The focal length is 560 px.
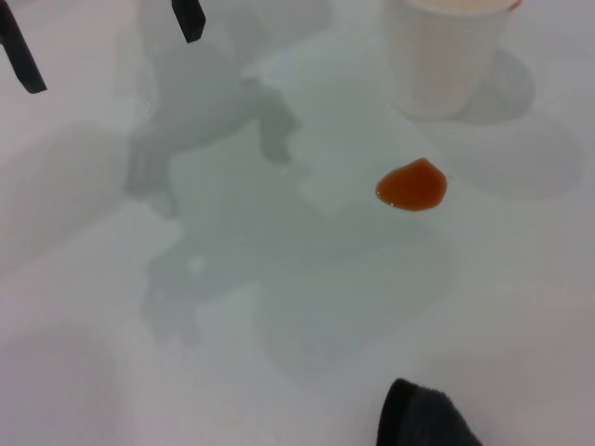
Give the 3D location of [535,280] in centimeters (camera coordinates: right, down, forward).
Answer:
(11.7, 2.8, 28.7)

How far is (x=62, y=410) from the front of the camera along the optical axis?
263mm

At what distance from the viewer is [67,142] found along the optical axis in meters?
0.353

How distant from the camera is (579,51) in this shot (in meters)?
0.373

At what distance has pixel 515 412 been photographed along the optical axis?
0.826 feet

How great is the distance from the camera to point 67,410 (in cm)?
26.3

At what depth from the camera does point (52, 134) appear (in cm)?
35.8

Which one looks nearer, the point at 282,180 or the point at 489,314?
the point at 489,314

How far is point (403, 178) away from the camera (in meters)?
0.324

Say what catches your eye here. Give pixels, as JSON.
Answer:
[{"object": "rag", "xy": [423, 416]}]

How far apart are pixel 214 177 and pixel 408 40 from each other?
133mm

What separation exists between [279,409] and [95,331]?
102mm

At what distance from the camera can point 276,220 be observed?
0.314 m

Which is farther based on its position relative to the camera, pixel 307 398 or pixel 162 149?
pixel 162 149

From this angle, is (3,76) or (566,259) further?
(3,76)

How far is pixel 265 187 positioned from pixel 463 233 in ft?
0.374

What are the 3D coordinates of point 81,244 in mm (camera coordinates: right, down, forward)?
(-123, 11, 313)

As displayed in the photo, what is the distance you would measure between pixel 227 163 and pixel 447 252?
0.138 meters
